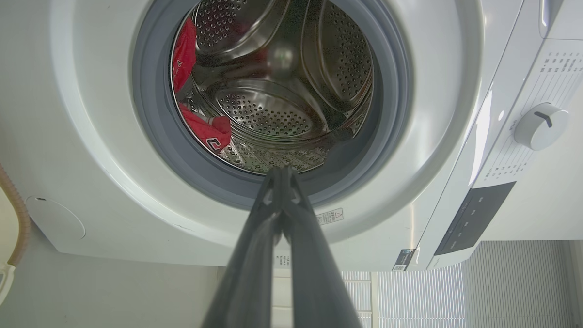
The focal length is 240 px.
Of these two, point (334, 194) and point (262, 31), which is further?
point (262, 31)

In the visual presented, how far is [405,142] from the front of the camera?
12.53 inches

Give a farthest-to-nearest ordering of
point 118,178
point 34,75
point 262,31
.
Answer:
point 262,31, point 118,178, point 34,75

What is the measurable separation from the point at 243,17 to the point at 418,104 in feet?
1.642

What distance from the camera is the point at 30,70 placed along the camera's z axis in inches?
10.16

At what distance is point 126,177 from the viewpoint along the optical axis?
0.357 metres

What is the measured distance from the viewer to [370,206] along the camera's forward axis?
38.0 centimetres

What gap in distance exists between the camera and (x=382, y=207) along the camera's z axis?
0.376 m

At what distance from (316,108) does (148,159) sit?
482 millimetres

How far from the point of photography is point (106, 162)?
0.335 metres

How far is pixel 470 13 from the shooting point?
0.224m

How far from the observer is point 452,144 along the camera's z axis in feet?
0.986

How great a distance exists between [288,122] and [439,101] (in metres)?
0.500

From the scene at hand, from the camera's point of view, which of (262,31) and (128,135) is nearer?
(128,135)

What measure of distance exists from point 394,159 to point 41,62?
453 millimetres

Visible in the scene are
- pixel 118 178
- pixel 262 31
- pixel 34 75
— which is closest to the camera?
pixel 34 75

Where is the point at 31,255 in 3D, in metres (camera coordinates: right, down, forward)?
(-0.507, 0.179, 0.431)

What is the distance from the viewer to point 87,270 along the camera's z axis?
0.567 m

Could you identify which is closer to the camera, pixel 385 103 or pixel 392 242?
pixel 385 103

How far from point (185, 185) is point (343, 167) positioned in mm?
250

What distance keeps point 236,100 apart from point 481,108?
59.5cm

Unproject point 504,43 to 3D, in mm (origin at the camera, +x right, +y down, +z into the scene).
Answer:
(221, -125, 238)

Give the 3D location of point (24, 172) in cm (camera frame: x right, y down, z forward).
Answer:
(-41.7, 1.4, 34.5)
